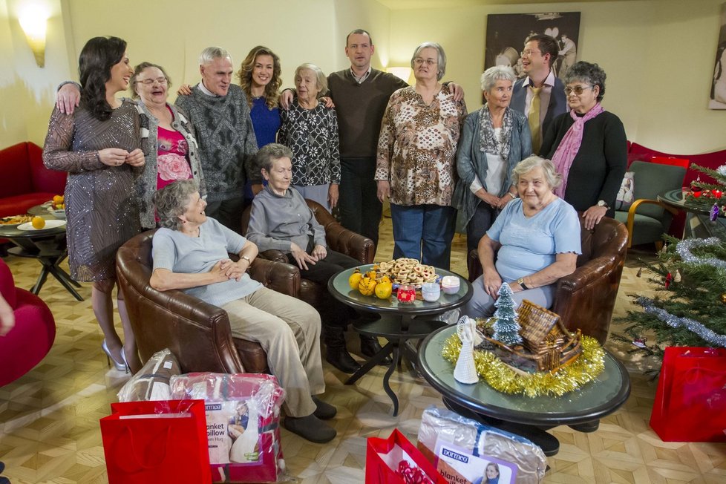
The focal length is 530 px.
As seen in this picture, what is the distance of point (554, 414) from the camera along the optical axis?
1446 mm

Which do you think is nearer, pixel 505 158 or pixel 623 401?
pixel 623 401

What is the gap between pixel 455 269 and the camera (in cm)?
448

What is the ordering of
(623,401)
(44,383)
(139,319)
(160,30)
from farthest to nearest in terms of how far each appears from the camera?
(160,30)
(44,383)
(139,319)
(623,401)

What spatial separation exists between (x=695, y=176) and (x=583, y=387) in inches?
169

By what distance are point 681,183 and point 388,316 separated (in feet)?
12.0

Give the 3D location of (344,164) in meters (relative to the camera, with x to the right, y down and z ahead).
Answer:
(-0.12, -0.52, 3.53)

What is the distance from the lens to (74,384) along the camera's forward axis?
263 cm

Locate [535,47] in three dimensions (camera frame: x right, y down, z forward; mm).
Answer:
(1019, -1146, 3102)

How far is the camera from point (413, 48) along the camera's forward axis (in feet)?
21.6

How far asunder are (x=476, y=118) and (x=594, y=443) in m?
1.76

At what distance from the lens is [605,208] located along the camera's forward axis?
272 centimetres

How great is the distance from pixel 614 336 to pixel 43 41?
546 centimetres

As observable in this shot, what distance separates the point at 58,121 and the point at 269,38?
2972 mm

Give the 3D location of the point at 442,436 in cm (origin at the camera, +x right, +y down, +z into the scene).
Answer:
(24, 58, 156)

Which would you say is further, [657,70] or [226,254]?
[657,70]

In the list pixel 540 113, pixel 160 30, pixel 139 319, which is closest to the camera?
pixel 139 319

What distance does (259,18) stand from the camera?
4.80 metres

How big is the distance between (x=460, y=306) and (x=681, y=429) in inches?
40.3

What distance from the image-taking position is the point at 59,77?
5.16 meters

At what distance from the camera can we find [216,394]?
71.9 inches

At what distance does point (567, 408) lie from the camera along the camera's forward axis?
58.1 inches

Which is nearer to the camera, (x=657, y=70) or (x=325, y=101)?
(x=325, y=101)
